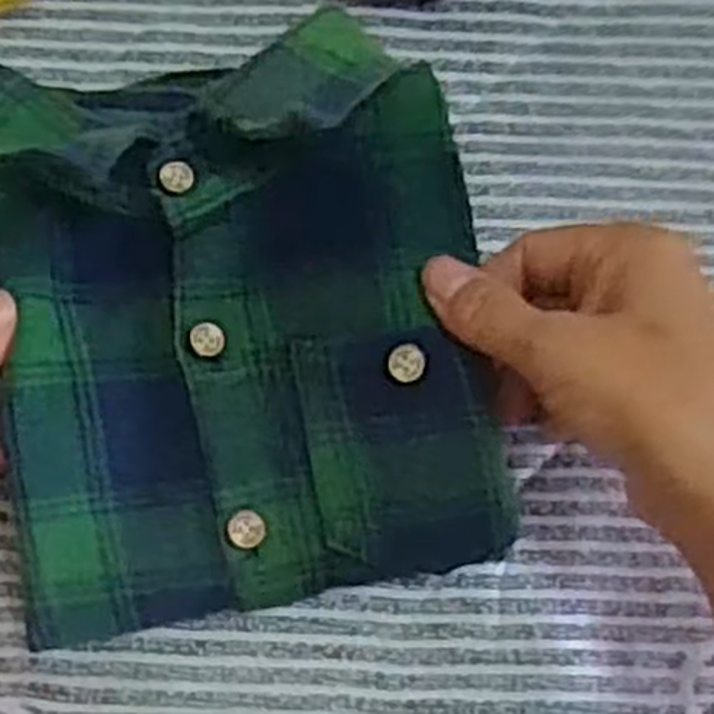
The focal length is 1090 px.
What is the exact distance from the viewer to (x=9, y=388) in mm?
316

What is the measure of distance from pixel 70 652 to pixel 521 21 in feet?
0.924

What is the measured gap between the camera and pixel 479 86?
1.383 feet

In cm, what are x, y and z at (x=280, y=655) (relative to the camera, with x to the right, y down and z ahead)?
(-2.5, 9.7, 34.8)

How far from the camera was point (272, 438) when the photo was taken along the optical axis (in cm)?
33.5

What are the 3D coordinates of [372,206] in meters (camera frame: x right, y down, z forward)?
(0.004, -0.046, 0.355)

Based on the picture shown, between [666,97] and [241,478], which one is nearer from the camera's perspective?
[241,478]

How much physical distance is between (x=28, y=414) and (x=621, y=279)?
0.176 metres

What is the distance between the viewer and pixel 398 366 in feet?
1.123

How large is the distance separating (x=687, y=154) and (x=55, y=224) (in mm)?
230

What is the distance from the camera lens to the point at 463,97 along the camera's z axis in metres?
0.420

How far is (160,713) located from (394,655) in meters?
0.079

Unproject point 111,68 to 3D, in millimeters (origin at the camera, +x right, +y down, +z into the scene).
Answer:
(-91, -105, 403)

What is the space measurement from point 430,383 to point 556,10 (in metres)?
0.172

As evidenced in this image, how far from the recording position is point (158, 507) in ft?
1.077

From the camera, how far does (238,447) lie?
0.333 meters

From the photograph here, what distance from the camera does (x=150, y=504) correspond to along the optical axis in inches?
12.91

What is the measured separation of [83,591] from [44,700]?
44 mm

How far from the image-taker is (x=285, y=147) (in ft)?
1.177

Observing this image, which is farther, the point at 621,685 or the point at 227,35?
the point at 227,35
